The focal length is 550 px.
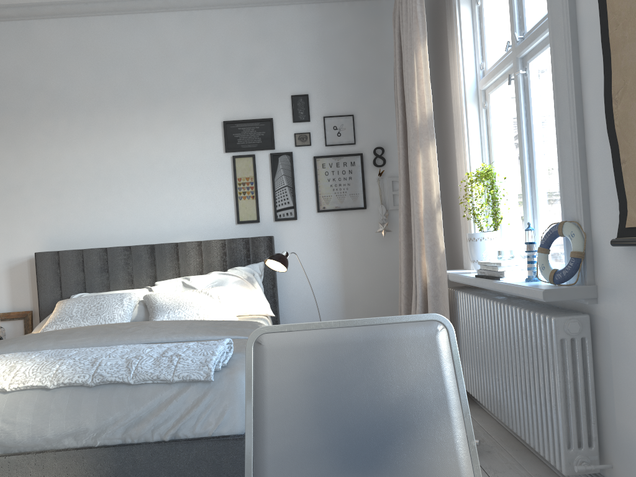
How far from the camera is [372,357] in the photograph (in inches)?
42.9

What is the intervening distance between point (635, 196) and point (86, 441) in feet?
6.25

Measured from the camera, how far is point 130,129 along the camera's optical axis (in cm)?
405

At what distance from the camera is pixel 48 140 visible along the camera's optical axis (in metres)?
4.03

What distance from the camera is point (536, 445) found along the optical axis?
6.89ft

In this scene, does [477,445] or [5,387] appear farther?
[477,445]

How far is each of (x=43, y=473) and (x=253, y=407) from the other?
1.21m

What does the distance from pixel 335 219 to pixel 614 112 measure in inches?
102

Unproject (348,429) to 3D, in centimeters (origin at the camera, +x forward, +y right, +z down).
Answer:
(106, 6, 35)

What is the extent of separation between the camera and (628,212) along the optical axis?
5.29 feet

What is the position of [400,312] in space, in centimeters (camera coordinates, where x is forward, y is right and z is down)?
(379, 57, 44)

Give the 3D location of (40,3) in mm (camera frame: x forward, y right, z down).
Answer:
(3920, -1974, -1745)

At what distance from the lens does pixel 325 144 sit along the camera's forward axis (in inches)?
161

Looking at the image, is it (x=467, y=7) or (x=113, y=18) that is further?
(x=113, y=18)

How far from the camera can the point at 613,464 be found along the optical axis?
183cm

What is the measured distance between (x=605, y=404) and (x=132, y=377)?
161 centimetres

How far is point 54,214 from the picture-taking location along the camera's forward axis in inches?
159

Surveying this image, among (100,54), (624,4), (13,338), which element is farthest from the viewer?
(100,54)

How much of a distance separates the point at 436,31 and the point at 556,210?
1.77 meters

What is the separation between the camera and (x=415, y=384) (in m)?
1.08

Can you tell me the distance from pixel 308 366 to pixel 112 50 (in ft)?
12.2

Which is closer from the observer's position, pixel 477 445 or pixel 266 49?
pixel 477 445

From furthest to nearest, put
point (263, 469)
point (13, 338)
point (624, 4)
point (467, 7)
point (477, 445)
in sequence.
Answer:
point (467, 7) > point (13, 338) > point (477, 445) > point (624, 4) > point (263, 469)
